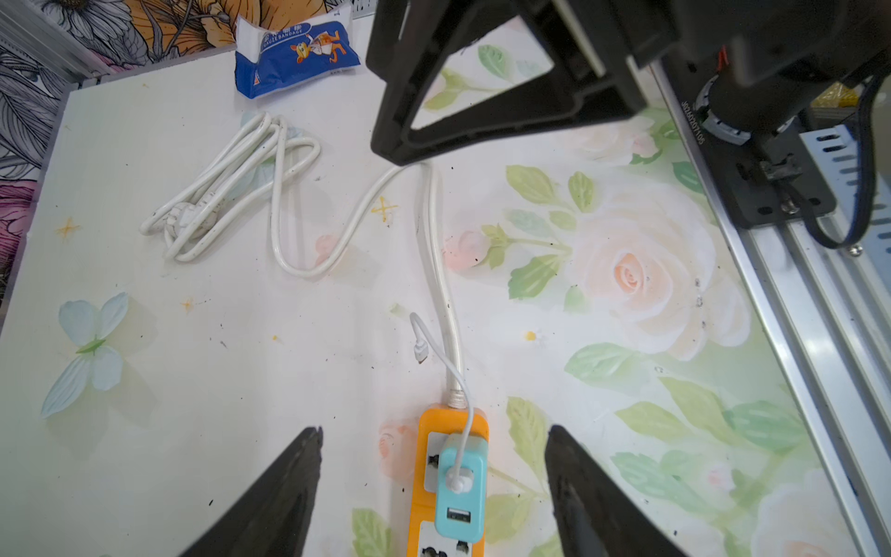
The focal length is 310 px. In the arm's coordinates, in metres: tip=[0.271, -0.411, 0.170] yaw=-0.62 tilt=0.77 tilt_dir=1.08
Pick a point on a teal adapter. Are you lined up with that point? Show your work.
Teal adapter: pixel (459, 521)
Going straight down, the gripper lands at: (460, 398)
Offset right in the picture ≈ 0.002 m
Offset up in the picture ≈ -0.050 m
Picture right, in the arm's axes = (cos(yaw), sin(yaw)) = (cos(-0.62), sin(-0.62)) = (0.814, -0.581)
Picture up, in the arm's axes = (-sin(yaw), cos(yaw)) = (0.581, 0.814)
Move = offset right * picture right + offset up * picture up = 0.002 * (0.814, -0.581) + (-0.050) * (0.581, 0.814) = (-0.027, -0.042) m
New position = tip + move = (0.271, -0.411) + (-0.027, -0.042) = (0.244, -0.453) m
Length of the move = sqrt((-0.027)^2 + (-0.042)^2) = 0.050 m
Lined up (within 0.02 m)? 0.050 >= 0.02, so no
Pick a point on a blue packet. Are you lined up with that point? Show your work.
Blue packet: pixel (280, 59)
Going straight down, the gripper lands at: (460, 398)
Offset right in the picture ≈ -0.194 m
Offset up in the picture ≈ 0.335 m
Picture right, in the arm's axes = (cos(yaw), sin(yaw)) = (cos(-0.62), sin(-0.62)) = (0.814, -0.581)
Picture up, in the arm's axes = (-sin(yaw), cos(yaw)) = (0.581, 0.814)
Move = offset right * picture right + offset up * picture up = -0.194 * (0.814, -0.581) + 0.335 * (0.581, 0.814) = (0.037, 0.385) m
New position = tip + move = (0.271, -0.411) + (0.037, 0.385) = (0.308, -0.026) m
Length of the move = sqrt(0.037^2 + 0.385^2) = 0.387 m
Lined up (within 0.02 m)? 0.387 >= 0.02, so no
